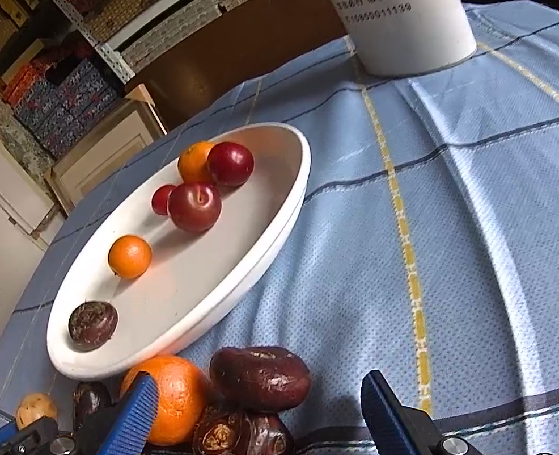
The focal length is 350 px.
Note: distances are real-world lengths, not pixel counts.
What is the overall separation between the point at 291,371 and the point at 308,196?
136mm

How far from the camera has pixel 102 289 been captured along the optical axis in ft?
0.963

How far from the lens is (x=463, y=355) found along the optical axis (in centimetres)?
11.7

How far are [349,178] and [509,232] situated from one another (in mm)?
118

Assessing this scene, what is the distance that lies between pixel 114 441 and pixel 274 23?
46.21 inches

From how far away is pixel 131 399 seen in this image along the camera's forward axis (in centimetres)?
9.0

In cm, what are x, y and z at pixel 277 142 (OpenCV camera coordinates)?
(-0.1, -6.9, 27.7)

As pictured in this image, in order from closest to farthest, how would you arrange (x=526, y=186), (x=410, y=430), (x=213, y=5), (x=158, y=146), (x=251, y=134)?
(x=410, y=430)
(x=526, y=186)
(x=251, y=134)
(x=158, y=146)
(x=213, y=5)

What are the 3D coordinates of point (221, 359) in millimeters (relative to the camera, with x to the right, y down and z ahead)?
(-23, 52, 131)

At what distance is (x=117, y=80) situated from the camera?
1.201m

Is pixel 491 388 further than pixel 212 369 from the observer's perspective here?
No

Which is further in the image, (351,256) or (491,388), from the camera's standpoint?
(351,256)

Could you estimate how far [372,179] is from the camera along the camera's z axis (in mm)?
226

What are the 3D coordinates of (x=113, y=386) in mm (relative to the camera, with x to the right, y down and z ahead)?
(-115, 107, 204)

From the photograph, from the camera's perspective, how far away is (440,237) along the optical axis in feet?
0.540

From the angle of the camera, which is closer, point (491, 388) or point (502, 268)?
point (491, 388)

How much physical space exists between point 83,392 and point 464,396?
202 mm

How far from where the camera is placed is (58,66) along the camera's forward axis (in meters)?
1.252

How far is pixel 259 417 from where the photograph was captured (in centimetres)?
12.1

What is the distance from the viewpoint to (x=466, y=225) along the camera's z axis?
160 mm

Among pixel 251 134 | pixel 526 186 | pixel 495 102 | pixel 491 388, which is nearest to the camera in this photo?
pixel 491 388

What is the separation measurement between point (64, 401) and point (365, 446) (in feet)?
0.814

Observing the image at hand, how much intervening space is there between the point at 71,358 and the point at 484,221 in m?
0.275
